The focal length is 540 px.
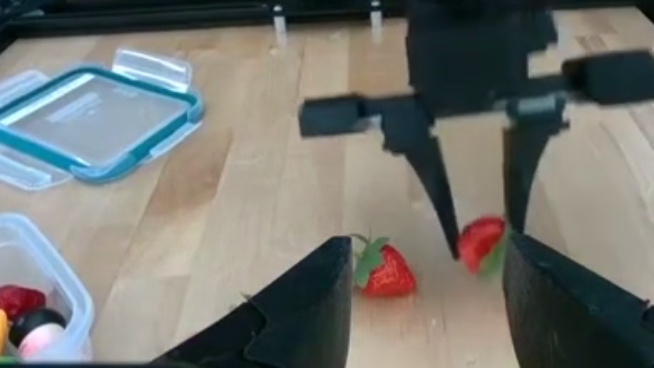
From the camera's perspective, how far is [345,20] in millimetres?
605

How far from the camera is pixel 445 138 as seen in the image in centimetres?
42.7

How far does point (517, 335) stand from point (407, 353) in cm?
20.5

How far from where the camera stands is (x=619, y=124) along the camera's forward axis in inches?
16.48

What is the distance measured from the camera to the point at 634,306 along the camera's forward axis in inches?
2.78

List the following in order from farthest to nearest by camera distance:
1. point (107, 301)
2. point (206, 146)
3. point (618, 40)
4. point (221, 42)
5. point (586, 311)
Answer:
point (221, 42), point (618, 40), point (206, 146), point (107, 301), point (586, 311)

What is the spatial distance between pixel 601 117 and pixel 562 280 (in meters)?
0.40

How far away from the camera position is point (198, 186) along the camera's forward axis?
410 millimetres

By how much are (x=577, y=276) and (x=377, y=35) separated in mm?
521

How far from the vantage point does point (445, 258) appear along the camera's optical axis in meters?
0.33

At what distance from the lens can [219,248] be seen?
1.179ft

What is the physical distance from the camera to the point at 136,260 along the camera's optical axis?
1.179ft

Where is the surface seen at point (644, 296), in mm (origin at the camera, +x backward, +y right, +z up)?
(-295, 182, -65)

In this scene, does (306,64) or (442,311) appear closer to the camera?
(442,311)

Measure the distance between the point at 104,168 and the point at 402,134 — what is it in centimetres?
24.9

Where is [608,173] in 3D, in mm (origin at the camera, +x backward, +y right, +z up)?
(-376, 205, 8)

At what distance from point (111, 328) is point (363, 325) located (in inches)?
5.64

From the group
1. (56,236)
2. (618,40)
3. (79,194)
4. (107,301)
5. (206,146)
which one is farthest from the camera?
(618,40)

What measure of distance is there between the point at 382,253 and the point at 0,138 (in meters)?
0.35

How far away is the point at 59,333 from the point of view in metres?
0.27

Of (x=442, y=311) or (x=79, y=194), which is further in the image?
(x=79, y=194)

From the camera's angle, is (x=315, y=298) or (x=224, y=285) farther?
(x=224, y=285)

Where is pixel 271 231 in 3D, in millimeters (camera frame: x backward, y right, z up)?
(-367, -36, -31)
